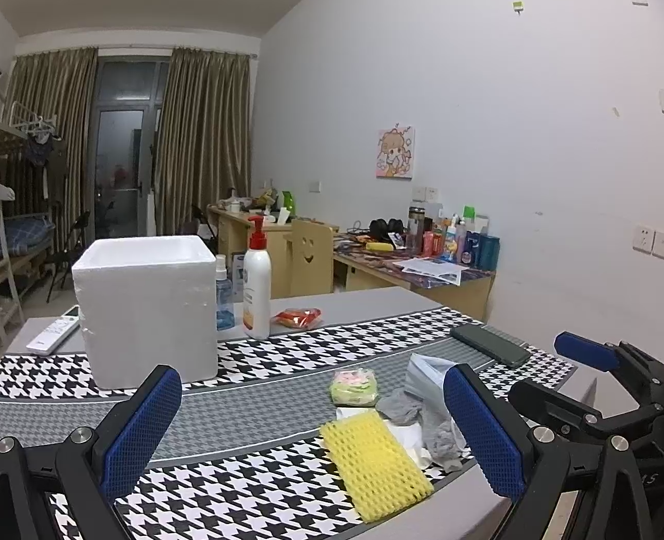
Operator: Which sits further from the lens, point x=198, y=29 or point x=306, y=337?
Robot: point x=198, y=29
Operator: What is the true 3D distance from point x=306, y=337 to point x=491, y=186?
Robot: 1.18 metres
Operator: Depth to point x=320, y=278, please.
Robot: 1.40 metres
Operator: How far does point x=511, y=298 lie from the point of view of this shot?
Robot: 1.23 metres
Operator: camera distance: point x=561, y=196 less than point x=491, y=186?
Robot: yes
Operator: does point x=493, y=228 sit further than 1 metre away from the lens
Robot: yes
